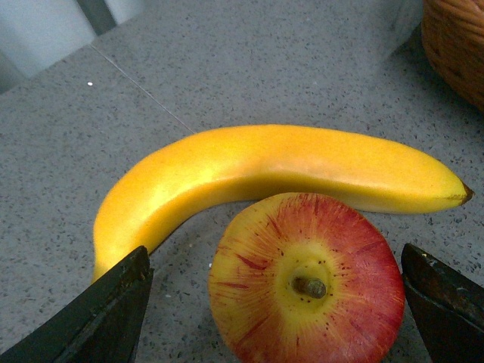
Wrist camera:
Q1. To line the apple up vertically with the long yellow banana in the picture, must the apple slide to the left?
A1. Yes.

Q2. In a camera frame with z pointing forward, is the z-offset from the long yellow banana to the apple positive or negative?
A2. Negative.

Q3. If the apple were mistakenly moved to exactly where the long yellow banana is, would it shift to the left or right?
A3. Left.

